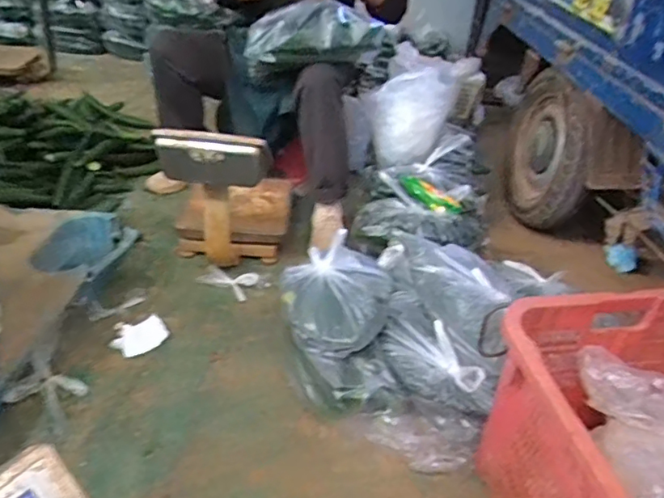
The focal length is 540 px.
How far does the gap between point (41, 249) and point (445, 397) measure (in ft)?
2.975

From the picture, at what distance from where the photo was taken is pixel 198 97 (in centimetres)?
158.2

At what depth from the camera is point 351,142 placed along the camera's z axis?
5.812ft

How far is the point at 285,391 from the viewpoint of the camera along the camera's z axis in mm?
1062

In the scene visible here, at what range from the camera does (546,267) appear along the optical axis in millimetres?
1573

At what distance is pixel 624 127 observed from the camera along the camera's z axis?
1.112 meters

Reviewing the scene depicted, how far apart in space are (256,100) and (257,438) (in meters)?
0.891

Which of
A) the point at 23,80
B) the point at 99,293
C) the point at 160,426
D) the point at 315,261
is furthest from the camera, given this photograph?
the point at 23,80

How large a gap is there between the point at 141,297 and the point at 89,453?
1.229ft

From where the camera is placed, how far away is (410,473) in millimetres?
912

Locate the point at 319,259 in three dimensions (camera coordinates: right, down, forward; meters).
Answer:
(-0.026, 0.021, 1.109)

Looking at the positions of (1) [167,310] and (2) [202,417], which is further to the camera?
(1) [167,310]

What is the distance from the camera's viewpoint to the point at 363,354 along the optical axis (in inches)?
40.19

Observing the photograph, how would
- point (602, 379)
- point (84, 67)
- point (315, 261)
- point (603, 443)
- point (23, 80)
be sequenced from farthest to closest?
point (84, 67), point (23, 80), point (315, 261), point (602, 379), point (603, 443)

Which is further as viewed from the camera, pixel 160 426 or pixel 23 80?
pixel 23 80

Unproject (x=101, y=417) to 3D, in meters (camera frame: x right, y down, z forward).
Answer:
(-0.418, 0.306, 0.993)

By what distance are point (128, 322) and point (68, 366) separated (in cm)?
13.9

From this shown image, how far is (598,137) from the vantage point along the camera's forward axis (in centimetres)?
121.7

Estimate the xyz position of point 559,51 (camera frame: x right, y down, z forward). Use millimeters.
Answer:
(583, -507, 1390)

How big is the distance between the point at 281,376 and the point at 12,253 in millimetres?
630

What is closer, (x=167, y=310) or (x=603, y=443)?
(x=603, y=443)

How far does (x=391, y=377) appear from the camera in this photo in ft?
3.237

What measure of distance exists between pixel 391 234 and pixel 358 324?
1.147 ft
